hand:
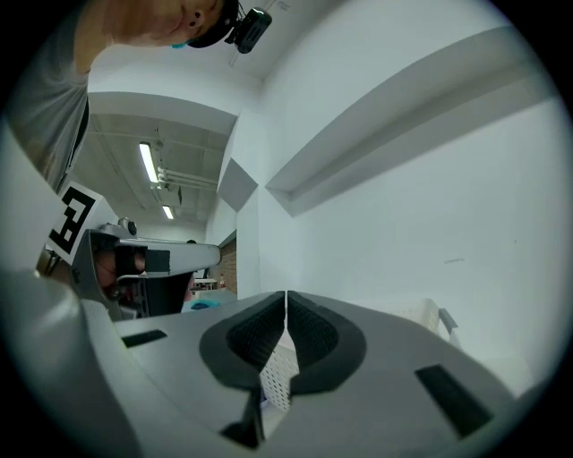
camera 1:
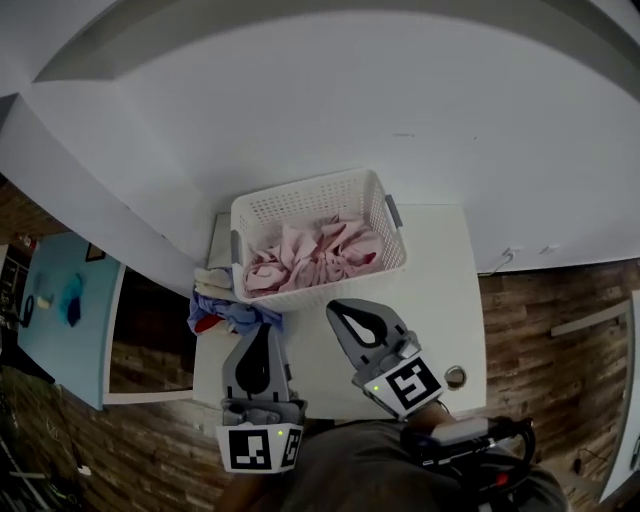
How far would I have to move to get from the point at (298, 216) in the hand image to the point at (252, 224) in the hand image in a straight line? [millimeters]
228
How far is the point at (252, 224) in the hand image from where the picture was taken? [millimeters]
642
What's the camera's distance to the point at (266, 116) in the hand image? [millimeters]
785
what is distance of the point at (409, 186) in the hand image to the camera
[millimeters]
284
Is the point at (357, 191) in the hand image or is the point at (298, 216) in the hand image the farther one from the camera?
point at (298, 216) in the hand image
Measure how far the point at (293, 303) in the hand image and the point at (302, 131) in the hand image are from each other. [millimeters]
541
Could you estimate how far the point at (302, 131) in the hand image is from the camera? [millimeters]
436
